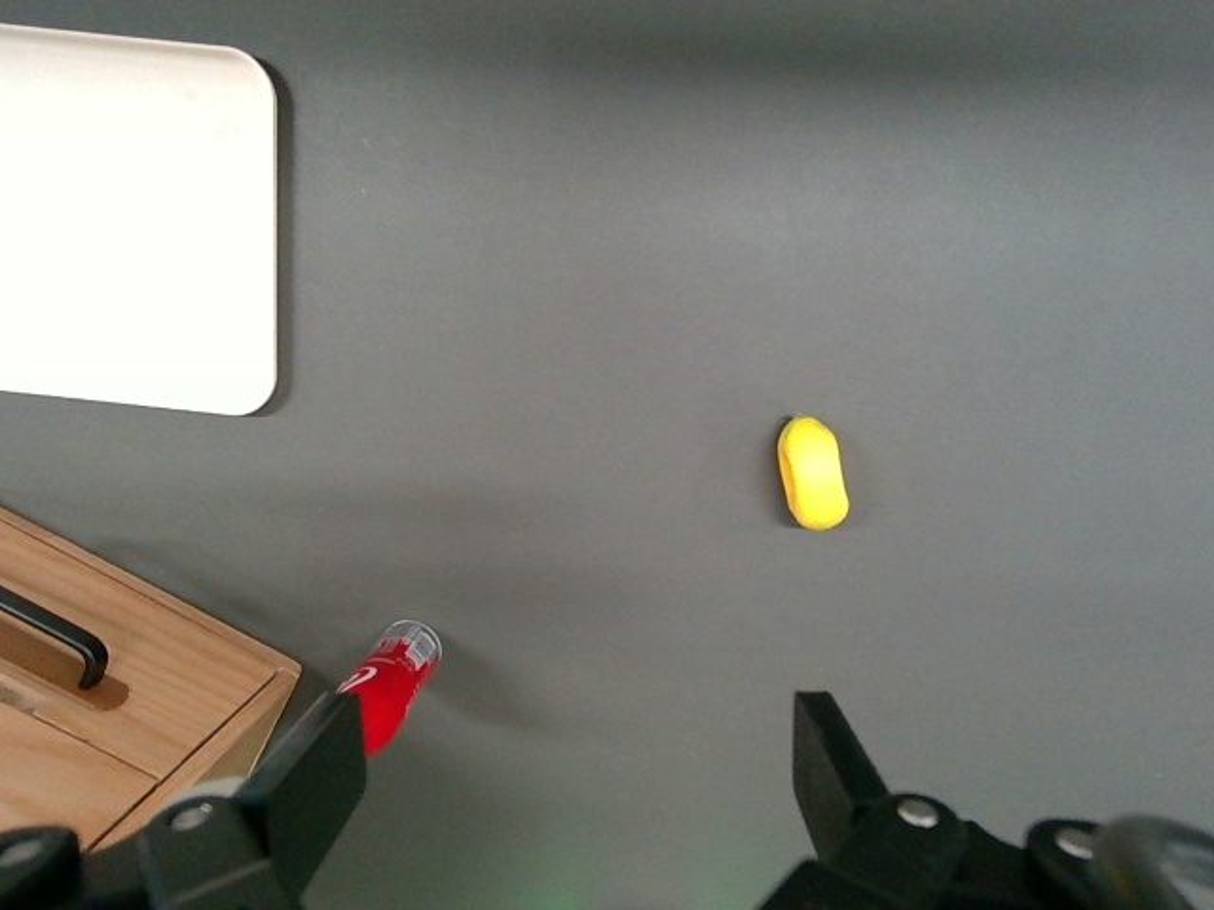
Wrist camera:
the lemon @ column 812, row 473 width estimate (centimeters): 4.6
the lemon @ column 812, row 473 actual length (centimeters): 8.5
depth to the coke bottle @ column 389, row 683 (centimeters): 52.0
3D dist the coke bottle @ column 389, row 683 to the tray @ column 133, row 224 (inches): 15.6
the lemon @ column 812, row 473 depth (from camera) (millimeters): 519
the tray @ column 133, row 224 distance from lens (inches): 21.6
